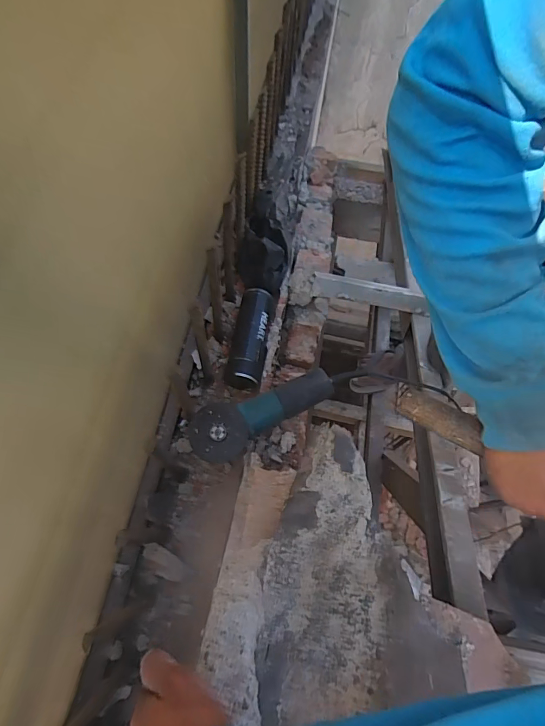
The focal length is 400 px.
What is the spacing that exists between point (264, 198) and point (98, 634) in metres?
0.884

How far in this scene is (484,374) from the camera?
294mm

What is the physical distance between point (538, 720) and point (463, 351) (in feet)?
0.683

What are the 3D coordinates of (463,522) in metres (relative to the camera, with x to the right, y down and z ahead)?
(0.271, 0.226, 0.574)

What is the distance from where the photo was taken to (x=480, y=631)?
1.443 ft

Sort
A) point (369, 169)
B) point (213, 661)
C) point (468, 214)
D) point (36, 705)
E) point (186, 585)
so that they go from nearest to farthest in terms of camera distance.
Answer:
point (468, 214), point (213, 661), point (36, 705), point (186, 585), point (369, 169)

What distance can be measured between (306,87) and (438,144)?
144.7 centimetres

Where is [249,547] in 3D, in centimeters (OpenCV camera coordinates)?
(-2.8, 22.8, 49.9)

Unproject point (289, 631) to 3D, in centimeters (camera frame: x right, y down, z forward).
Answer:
(1.7, 27.2, 40.9)

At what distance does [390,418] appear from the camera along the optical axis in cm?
113.7

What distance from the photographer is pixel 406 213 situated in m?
0.304

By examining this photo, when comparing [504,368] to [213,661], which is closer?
[504,368]

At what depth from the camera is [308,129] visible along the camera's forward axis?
1.321 m

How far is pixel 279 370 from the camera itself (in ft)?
2.852

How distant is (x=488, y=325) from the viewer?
0.279m

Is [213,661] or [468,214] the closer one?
[468,214]

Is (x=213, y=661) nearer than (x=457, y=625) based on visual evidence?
Yes

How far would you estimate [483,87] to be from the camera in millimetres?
228

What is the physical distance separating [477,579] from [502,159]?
508mm

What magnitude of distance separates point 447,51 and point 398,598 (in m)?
0.457

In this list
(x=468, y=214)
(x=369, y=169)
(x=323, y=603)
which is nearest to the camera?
(x=468, y=214)

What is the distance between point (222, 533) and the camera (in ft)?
2.452

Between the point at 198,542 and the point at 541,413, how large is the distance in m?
0.626
